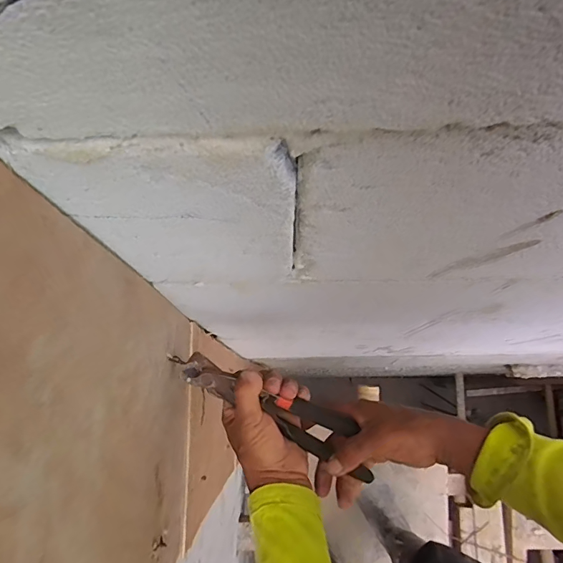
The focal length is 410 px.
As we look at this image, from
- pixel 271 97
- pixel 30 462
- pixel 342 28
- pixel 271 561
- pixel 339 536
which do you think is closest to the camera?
pixel 342 28

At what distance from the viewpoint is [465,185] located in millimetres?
176

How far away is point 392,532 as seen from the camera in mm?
956

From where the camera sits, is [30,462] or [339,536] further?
[339,536]

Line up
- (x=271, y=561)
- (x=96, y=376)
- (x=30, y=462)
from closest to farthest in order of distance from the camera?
1. (x=30, y=462)
2. (x=96, y=376)
3. (x=271, y=561)

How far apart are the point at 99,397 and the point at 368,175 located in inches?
7.50

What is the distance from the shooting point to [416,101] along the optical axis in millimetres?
118

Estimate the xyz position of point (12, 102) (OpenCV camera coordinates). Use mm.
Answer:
(-76, -50, 116)

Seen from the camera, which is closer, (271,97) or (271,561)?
(271,97)

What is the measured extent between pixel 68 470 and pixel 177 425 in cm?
24.1

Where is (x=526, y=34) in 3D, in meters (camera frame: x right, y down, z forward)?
(0.058, -0.058, 0.096)

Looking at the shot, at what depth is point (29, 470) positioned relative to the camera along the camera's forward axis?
167 mm

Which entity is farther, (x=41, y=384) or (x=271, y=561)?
(x=271, y=561)

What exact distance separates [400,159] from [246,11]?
0.275ft

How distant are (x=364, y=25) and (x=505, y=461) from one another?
0.385 m

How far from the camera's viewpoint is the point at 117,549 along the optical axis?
0.891 feet

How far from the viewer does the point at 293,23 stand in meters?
0.092

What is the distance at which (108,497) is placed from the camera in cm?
25.1

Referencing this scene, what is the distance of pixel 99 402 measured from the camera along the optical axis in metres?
0.236

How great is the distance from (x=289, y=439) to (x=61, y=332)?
27.2 centimetres

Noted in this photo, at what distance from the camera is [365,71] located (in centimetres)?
10.7

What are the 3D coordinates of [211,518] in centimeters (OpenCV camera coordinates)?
(-12.0, 40.6, 70.4)

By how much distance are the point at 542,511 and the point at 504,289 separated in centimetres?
18.4
